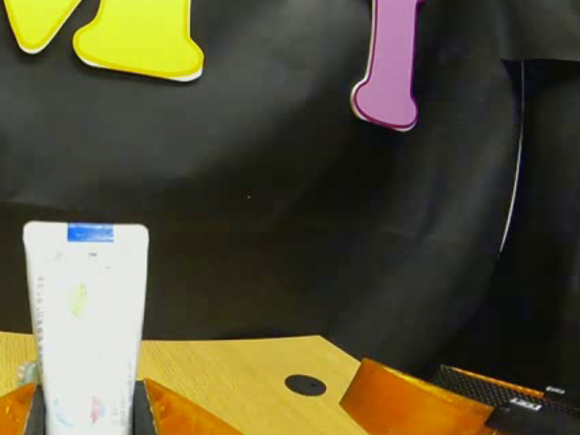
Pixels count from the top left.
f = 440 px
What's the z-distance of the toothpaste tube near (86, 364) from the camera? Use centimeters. Approximately 11.5 cm
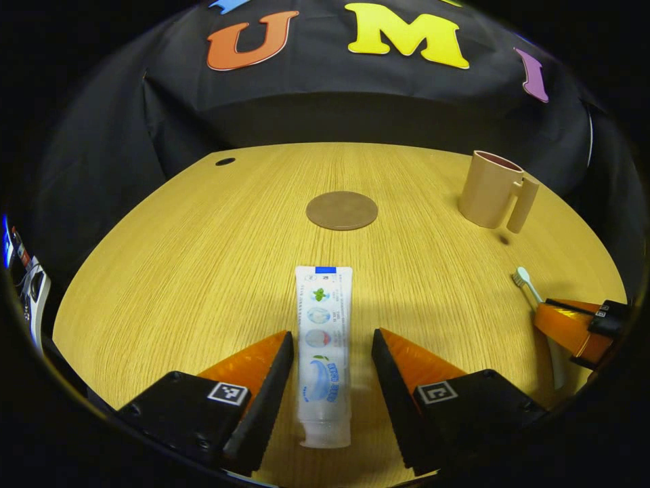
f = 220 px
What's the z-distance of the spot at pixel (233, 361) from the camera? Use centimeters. Approximately 9.4 cm
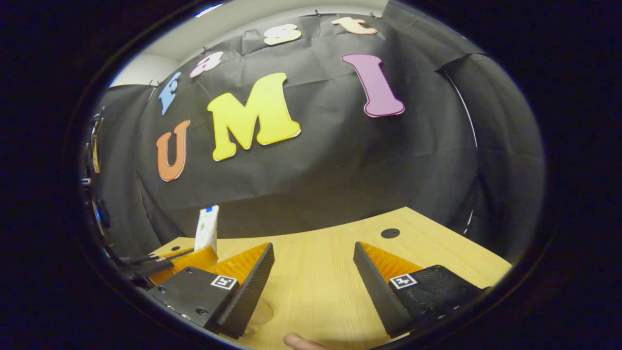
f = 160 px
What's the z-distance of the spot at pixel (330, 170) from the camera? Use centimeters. Approximately 45.9 cm
